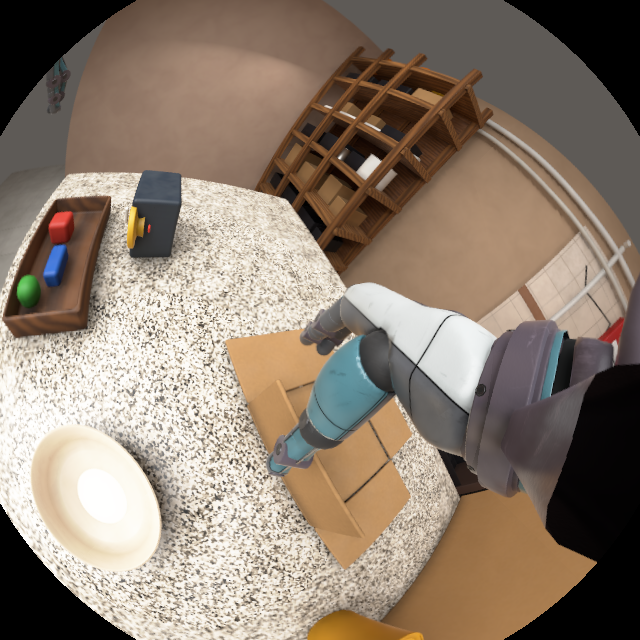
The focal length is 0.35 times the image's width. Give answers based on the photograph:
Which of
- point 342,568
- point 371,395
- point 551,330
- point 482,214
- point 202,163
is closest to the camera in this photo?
point 551,330

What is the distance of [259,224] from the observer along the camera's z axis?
616mm

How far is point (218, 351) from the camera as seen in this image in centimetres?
33.1

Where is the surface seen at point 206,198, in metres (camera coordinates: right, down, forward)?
(-0.344, -0.368, 0.543)

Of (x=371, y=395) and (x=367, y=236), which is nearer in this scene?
(x=371, y=395)

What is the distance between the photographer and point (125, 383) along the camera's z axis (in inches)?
8.30

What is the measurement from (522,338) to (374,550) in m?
0.46

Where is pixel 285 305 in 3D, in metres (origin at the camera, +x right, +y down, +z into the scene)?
(-0.076, -0.032, 0.482)

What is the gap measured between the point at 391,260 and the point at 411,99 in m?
1.68

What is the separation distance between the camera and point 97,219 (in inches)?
10.66

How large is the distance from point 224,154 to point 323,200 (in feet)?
5.06

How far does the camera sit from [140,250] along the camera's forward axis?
0.30m

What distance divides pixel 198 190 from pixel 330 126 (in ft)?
9.87

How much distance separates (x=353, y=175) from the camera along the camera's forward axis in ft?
5.19

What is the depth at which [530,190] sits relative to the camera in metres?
1.10

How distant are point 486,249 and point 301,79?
2.85 metres

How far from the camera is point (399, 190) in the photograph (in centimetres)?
182.0

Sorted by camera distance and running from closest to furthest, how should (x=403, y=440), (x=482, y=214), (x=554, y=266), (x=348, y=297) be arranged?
(x=348, y=297), (x=403, y=440), (x=554, y=266), (x=482, y=214)

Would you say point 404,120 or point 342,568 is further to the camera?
point 404,120

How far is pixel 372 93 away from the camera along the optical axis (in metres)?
1.37

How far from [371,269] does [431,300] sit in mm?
792

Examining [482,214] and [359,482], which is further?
[482,214]

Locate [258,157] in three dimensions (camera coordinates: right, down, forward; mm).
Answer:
(-839, -2217, 2388)
